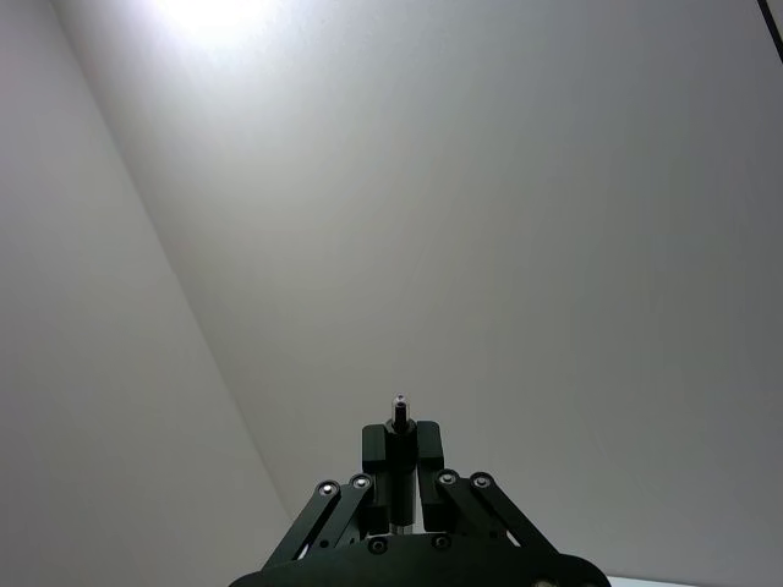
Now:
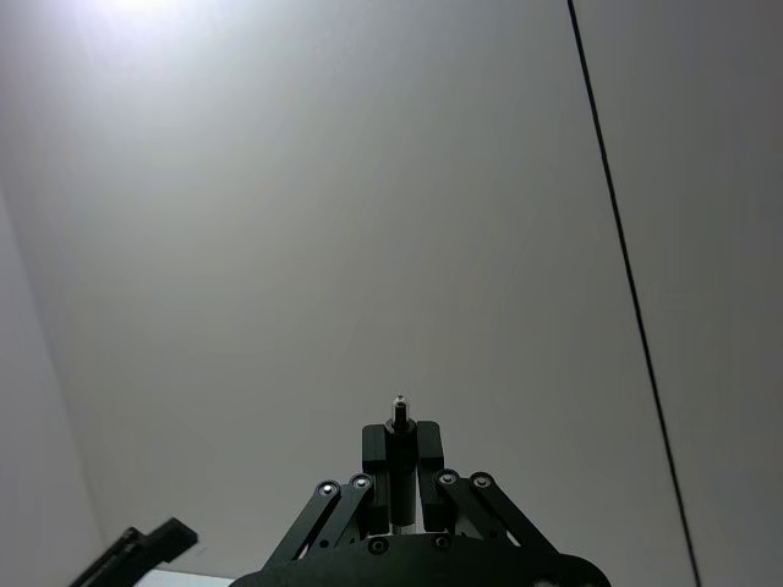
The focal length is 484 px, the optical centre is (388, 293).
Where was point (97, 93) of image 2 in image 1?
[205, 123]
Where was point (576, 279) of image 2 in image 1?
[751, 205]
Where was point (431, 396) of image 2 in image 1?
[585, 363]
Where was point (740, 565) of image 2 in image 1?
out of view
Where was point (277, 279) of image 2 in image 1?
[400, 266]
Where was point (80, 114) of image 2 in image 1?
[195, 146]
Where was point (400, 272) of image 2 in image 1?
[529, 235]
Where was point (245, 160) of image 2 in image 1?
[348, 154]
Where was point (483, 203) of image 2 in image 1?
[615, 140]
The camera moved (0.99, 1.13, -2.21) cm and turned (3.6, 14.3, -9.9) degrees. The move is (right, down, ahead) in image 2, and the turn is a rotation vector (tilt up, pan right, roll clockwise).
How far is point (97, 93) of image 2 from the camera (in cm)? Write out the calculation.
In image 1: (205, 123)
Lens distortion: small
Corrected for the turn = (205, 123) rotated by (-3.6, -14.3, 9.9) degrees = (91, 94)
Shift in x = 91 - 97 = -6 px, too small to triangulate
Depth ≈ 66.9 cm
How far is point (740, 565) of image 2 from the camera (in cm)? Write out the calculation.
In image 1: out of view, so can't triangulate
Depth ≈ 43.4 cm
